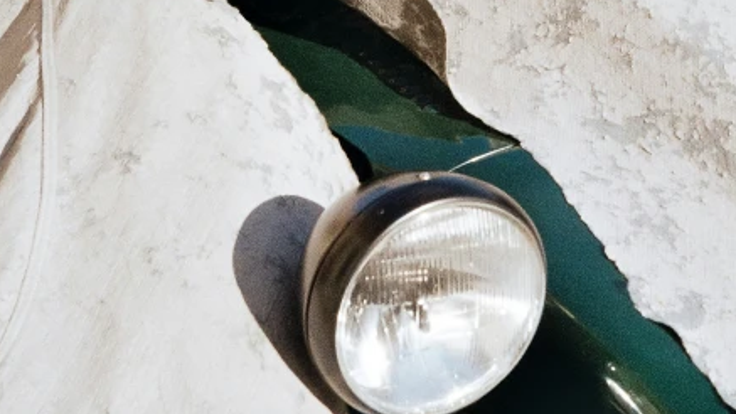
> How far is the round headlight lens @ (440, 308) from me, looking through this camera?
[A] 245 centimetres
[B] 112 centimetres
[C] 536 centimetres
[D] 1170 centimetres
[B]
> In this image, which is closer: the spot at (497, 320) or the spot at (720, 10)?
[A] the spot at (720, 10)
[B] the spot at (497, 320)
[B]
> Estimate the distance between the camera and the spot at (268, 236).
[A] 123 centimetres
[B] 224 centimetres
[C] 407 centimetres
[A]
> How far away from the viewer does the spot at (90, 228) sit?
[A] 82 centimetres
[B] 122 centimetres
[B]
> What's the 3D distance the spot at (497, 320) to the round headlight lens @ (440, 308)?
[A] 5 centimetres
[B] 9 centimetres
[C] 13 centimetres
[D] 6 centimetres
[A]
